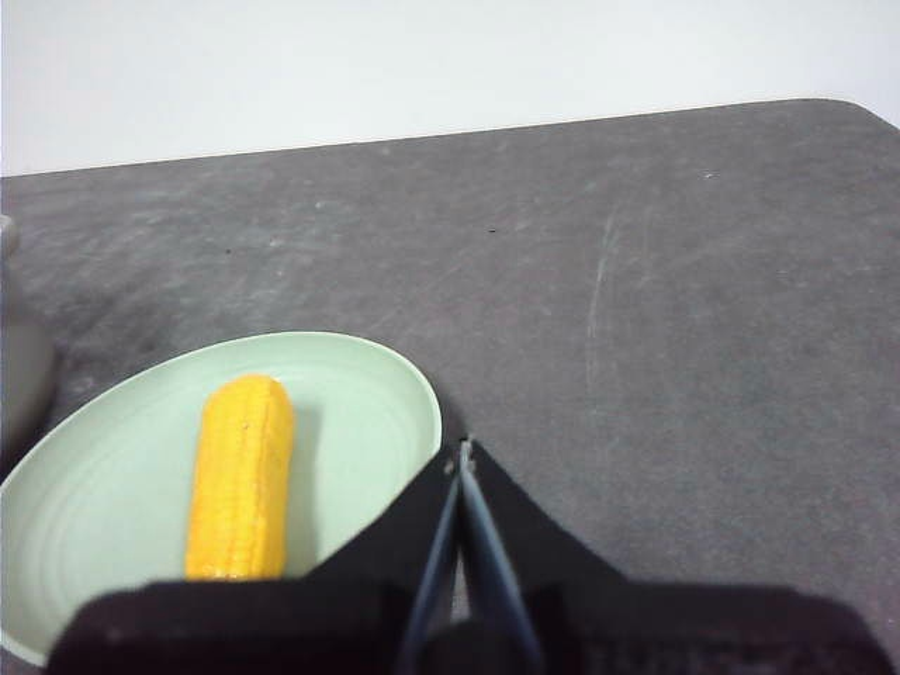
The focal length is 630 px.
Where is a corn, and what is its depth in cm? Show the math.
Pixel: (235, 530)
Opposite edges: (194, 474), (286, 480)
Apparent span = √((286 − 194)² + (480 − 474)²) = 92 px
Actual span ≈ 3.7 cm
Depth = focal length × actual span / apparent span = 630 × 3.7 / 92 = 25.3 cm
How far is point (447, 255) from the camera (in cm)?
49.3
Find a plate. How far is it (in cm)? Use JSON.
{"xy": [94, 502], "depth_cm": 30.3}
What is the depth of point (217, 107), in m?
0.782
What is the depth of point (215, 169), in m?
0.765
